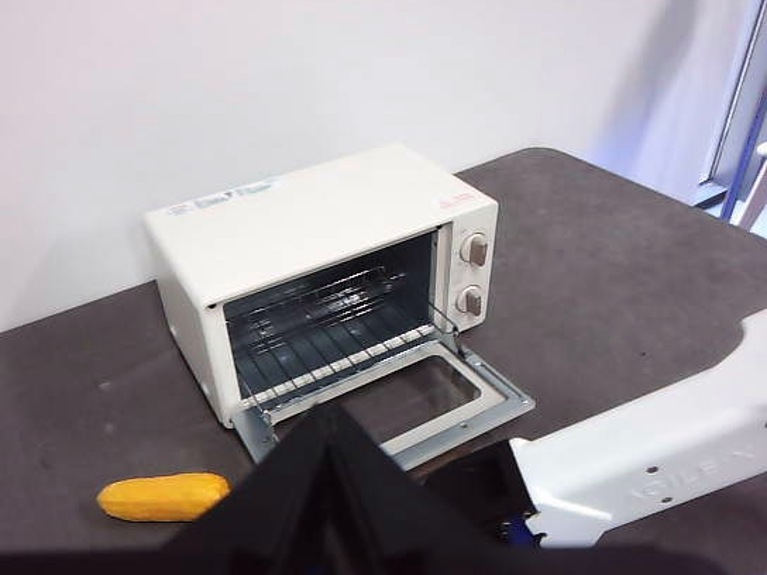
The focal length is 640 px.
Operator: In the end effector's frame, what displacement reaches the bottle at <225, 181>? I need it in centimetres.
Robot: not in the image
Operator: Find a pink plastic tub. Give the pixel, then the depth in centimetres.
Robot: not in view
